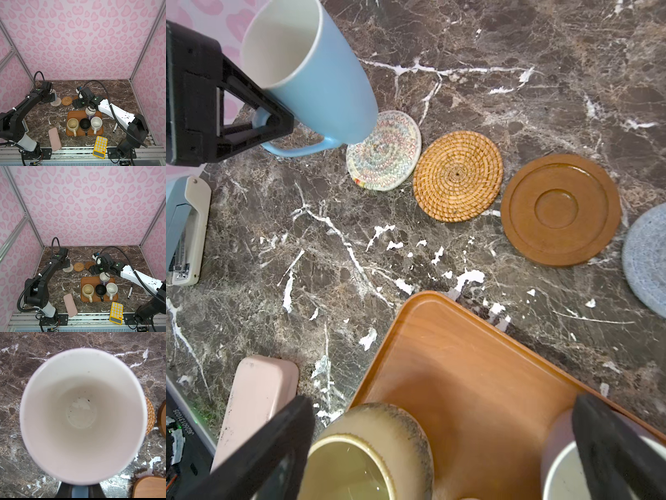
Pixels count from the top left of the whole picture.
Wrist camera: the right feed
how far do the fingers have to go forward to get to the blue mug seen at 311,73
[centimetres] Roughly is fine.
~19 centimetres

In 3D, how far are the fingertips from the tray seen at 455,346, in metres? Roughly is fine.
~0.19 metres

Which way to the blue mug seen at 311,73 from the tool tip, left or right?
left

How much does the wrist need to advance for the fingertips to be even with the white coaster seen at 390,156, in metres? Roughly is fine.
~0.30 metres

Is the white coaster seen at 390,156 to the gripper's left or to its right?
left

